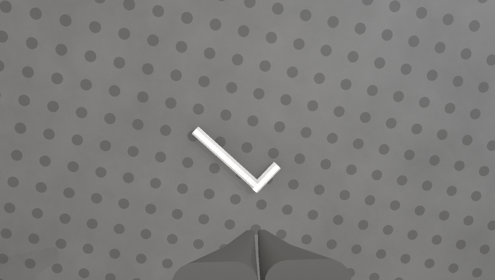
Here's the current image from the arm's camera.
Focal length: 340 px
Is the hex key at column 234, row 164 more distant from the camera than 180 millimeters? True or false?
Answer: True.
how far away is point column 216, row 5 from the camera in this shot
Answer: About 30.7 centimeters.
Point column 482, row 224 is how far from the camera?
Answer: About 34.6 centimeters.
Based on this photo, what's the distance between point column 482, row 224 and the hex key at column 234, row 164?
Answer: About 25.9 centimeters.
